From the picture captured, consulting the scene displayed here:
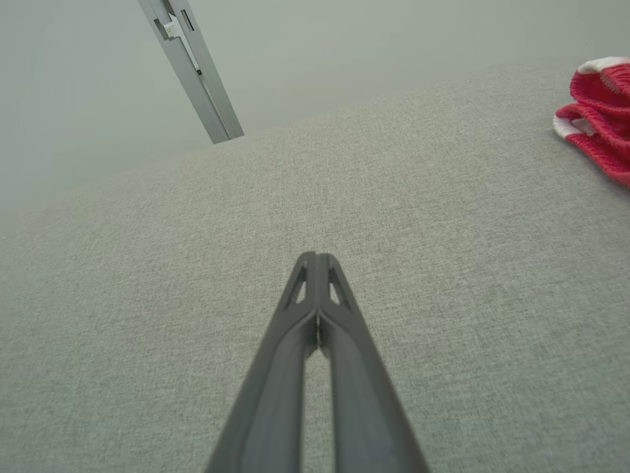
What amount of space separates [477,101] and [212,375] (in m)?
0.32

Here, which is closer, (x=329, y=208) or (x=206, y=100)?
(x=329, y=208)

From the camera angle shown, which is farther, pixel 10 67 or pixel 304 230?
pixel 10 67

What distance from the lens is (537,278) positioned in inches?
6.42

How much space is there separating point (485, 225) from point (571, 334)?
0.07 meters

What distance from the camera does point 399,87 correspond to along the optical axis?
2.169 feet

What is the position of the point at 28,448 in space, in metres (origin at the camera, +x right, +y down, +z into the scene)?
(-0.161, 0.119, 0.169)

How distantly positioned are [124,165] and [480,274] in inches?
31.22

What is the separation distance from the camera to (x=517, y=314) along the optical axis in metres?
0.15

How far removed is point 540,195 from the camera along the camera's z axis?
0.658 ft

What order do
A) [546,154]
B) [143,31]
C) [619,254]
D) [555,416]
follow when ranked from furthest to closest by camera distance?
[143,31] > [546,154] > [619,254] > [555,416]

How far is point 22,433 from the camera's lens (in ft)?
0.57

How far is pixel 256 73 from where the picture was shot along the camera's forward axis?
0.63 m

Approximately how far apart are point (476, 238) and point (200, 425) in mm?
178

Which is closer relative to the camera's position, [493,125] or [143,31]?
[493,125]

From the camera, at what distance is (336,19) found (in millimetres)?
578

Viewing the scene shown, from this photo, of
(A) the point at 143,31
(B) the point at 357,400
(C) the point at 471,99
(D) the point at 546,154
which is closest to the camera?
(B) the point at 357,400

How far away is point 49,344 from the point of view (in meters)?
0.22

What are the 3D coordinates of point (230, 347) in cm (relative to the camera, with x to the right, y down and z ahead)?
(-4.8, 6.2, 18.0)

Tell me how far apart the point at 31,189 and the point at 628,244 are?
1045 millimetres

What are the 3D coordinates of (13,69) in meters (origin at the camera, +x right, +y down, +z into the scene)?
(-0.590, -0.328, 0.585)

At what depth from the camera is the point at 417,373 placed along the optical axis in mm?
147

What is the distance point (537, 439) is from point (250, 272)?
0.546ft
